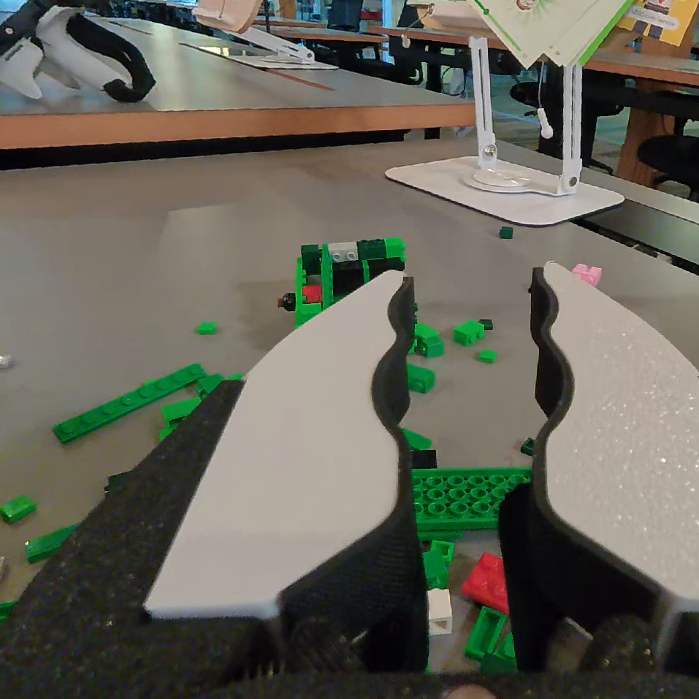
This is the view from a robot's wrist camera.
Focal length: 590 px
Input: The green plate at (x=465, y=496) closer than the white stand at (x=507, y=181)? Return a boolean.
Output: True
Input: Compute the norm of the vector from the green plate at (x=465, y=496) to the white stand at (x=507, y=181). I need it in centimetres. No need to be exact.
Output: 45
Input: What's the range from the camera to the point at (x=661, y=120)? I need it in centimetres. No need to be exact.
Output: 244
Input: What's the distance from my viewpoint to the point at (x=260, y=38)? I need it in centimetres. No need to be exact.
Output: 118
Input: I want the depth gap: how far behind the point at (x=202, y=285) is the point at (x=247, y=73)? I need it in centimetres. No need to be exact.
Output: 65
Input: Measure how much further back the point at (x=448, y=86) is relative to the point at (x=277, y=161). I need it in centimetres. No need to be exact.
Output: 285
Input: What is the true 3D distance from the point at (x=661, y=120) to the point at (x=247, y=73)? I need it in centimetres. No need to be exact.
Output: 221
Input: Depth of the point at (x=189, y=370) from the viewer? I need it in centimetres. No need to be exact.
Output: 31
